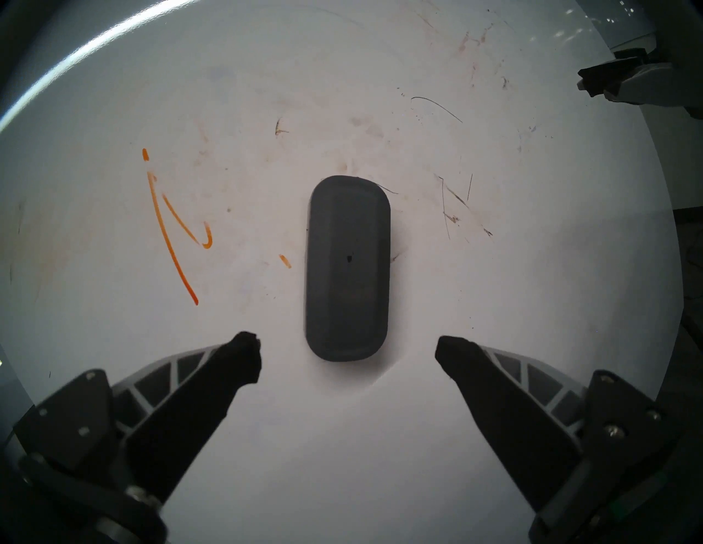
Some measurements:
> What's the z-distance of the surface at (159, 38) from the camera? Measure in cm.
15.2 cm.
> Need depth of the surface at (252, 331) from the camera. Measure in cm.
17.8 cm.
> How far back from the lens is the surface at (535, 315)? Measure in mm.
275 mm.
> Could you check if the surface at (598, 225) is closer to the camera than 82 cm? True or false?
True.
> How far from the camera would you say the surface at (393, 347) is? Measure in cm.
21.4 cm.
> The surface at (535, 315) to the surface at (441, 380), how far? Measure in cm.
13.9 cm.
